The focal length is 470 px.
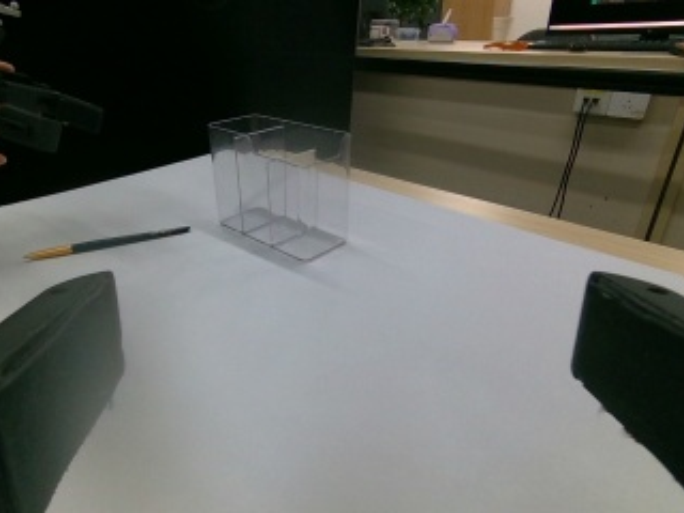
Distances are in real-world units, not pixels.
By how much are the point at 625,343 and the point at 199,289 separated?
0.321 meters

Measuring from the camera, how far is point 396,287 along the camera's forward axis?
366 millimetres

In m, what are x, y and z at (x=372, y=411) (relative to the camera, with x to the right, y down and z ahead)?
(0.016, 0.084, 0.253)

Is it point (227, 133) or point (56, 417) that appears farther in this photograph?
point (227, 133)

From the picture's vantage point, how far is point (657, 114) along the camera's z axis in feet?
4.231

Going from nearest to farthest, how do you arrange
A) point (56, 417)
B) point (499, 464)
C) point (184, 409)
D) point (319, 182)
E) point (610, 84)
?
1. point (56, 417)
2. point (499, 464)
3. point (184, 409)
4. point (319, 182)
5. point (610, 84)

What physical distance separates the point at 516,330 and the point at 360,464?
0.154m

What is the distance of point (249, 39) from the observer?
3.552 ft

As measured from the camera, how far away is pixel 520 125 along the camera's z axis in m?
1.456

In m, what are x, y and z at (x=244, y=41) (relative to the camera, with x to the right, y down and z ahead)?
(-0.231, -0.508, 1.077)

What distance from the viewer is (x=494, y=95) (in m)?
1.460

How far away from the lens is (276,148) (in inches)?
16.97

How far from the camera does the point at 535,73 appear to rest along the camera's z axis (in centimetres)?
133.7

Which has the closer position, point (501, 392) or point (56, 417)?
point (56, 417)

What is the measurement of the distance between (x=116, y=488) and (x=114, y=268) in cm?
22.3

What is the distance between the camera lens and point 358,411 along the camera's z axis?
0.253m

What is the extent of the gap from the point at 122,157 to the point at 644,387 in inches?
41.37

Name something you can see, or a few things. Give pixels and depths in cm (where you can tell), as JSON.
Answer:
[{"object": "wall socket", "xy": [612, 103], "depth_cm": 131.6}, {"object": "monitor", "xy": [653, 11]}]
